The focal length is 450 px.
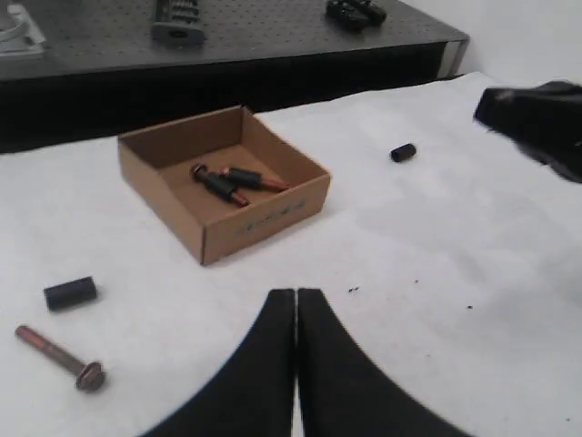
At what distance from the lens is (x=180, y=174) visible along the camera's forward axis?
1.551ft

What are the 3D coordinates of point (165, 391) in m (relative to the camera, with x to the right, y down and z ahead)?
(-0.082, 0.126, 0.297)

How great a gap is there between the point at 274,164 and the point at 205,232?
0.164 meters

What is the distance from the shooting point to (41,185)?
42.4cm

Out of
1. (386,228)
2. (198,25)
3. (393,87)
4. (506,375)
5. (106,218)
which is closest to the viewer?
(506,375)

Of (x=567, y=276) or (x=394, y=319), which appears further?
(x=567, y=276)

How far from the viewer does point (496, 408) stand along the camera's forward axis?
1.081 feet

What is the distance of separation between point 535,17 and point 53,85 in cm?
74.3

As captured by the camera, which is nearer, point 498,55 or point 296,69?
point 296,69

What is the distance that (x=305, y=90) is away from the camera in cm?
69.5

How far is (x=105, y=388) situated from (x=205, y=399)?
262 millimetres

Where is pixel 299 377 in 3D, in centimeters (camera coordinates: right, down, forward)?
(0.2, 4.1, 10.4)

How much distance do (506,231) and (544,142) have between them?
27.3 centimetres

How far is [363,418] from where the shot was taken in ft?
0.207

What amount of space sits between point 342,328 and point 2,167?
0.446 meters

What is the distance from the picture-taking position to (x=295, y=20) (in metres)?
0.755

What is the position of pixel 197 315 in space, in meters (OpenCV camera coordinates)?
(-0.072, 0.089, 0.345)

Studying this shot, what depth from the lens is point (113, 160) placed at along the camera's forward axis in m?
0.472

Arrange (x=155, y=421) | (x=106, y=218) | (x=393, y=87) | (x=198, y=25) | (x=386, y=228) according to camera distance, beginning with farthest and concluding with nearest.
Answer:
(x=393, y=87) → (x=198, y=25) → (x=386, y=228) → (x=106, y=218) → (x=155, y=421)

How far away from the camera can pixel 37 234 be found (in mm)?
378

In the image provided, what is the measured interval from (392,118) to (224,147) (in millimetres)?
272

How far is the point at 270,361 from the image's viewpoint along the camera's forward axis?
8.0 cm
